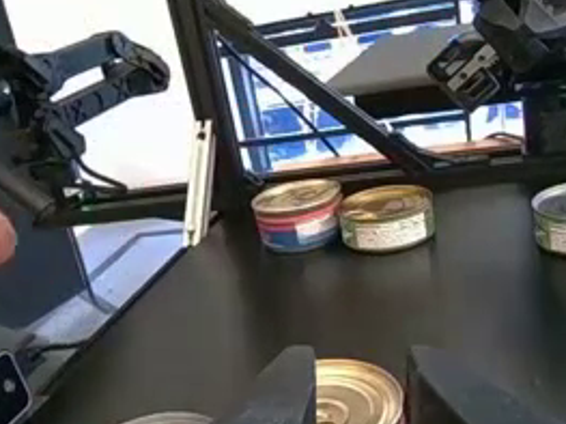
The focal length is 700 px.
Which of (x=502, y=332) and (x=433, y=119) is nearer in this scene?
(x=502, y=332)

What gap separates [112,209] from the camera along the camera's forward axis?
0.826 m

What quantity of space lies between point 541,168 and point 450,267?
213mm

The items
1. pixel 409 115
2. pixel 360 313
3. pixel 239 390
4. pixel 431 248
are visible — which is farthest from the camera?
pixel 409 115

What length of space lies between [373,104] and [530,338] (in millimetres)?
376

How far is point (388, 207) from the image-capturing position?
1.974 ft

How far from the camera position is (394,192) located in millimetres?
624

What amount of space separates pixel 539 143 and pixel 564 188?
0.150 m

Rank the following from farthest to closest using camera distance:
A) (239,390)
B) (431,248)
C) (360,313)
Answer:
(431,248), (360,313), (239,390)

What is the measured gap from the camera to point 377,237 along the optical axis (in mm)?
590

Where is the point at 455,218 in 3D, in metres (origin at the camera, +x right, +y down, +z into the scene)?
(0.157, 0.007, 0.632)

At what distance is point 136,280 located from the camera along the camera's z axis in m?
0.640

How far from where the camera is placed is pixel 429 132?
779mm

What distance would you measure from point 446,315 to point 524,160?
28.7cm

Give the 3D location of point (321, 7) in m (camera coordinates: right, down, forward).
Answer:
(0.147, -0.754, 2.639)

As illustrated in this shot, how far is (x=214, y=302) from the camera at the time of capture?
565 millimetres

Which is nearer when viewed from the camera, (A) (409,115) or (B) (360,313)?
(B) (360,313)

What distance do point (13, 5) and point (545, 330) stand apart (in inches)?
81.77

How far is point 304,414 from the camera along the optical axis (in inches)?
3.11

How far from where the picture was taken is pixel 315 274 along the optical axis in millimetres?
575

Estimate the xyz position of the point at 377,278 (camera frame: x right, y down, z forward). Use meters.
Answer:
(0.074, 0.053, 0.542)

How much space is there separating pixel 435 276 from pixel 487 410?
45.7 centimetres

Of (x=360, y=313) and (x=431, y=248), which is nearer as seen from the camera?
(x=360, y=313)
